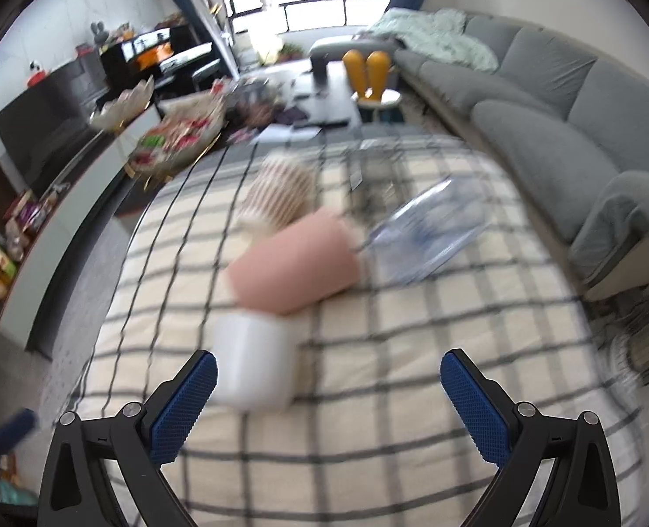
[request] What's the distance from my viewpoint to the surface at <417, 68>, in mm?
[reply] 1354
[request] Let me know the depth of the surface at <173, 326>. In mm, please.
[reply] 258
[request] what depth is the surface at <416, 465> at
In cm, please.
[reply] 15.9
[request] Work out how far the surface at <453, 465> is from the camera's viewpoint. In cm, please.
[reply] 15.2
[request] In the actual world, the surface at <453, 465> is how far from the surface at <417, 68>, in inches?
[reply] 76.6
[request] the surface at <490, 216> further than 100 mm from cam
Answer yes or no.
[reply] yes
